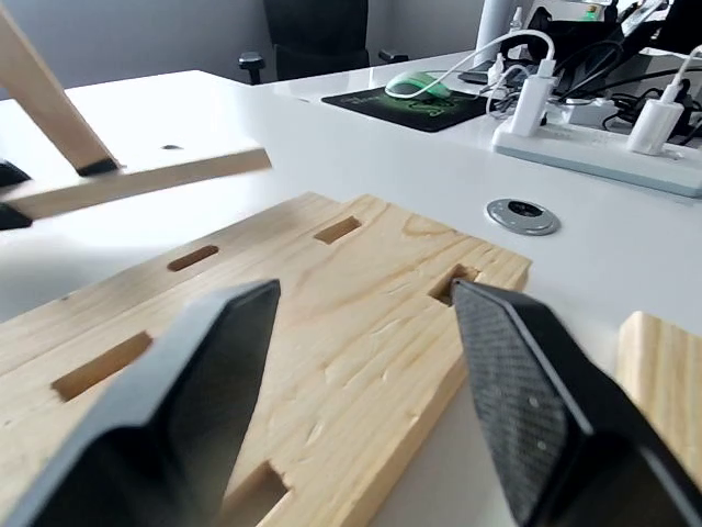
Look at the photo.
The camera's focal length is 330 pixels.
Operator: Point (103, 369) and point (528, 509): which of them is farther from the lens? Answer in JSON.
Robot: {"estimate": "point (103, 369)"}
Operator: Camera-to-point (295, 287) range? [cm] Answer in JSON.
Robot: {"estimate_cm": 17.3}
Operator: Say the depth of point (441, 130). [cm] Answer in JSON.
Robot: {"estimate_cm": 49.5}
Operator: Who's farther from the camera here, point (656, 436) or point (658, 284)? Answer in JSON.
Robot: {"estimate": "point (658, 284)"}
